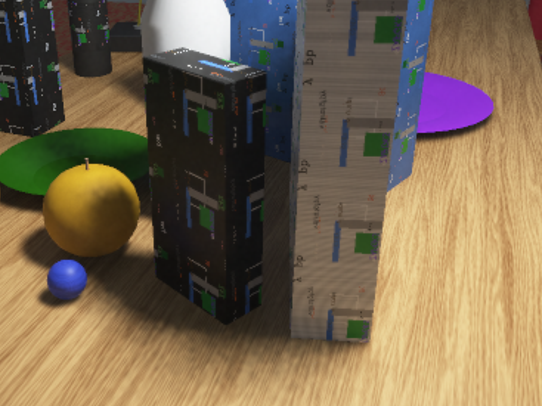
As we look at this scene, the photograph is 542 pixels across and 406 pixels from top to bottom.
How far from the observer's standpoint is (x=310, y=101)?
1.297 feet

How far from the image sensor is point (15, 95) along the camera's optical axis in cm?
76.8

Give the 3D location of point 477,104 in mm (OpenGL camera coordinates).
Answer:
(263, 127, -883)

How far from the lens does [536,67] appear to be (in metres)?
1.07

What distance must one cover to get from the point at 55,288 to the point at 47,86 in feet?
1.26

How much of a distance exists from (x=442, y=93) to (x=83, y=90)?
0.51m

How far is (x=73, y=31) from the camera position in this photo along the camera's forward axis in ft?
3.21

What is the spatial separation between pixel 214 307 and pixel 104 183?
0.14m

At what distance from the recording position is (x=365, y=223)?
1.422ft

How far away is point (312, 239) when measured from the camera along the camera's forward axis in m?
0.44

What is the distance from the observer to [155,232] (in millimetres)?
514

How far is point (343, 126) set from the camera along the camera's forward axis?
0.40 meters

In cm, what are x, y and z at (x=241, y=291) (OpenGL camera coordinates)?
(-2.2, -6.4, -48.6)

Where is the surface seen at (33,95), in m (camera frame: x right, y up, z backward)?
(-0.284, 0.129, -0.767)

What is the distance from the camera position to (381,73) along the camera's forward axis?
0.39 meters
